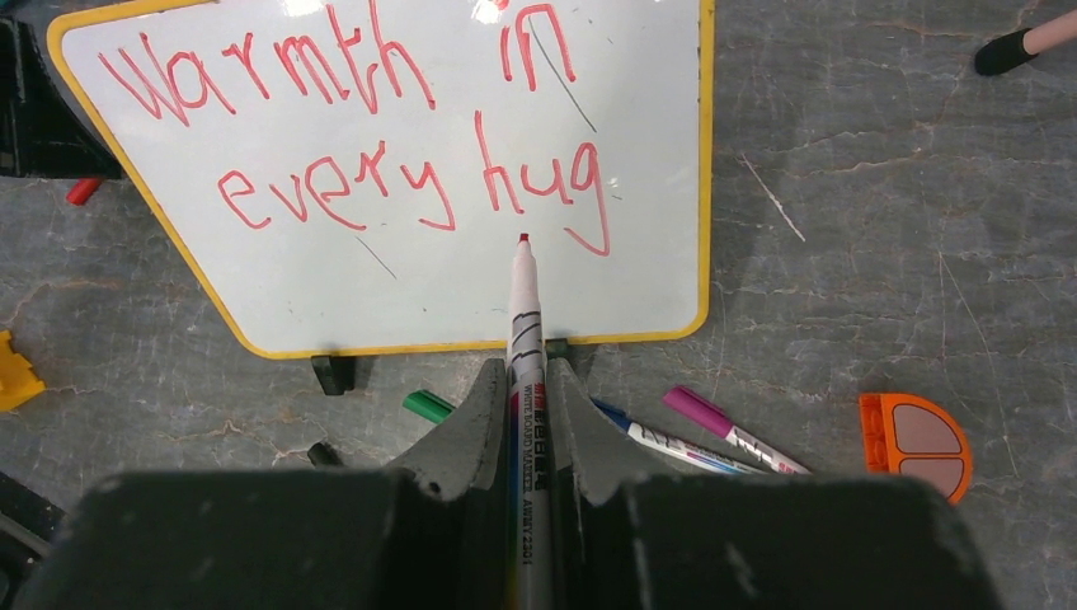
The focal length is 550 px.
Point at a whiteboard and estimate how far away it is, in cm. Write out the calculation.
Location: (349, 139)
Edges: (132, 179), (709, 179)
Size in the image = 709 − 132 = 577 px
Actual size ≈ 29.9 cm
Depth = focal length × actual size / size in the image = 550 × 29.9 / 577 = 28.5 cm
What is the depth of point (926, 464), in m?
0.274
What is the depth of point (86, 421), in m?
0.414
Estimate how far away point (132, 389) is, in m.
0.411
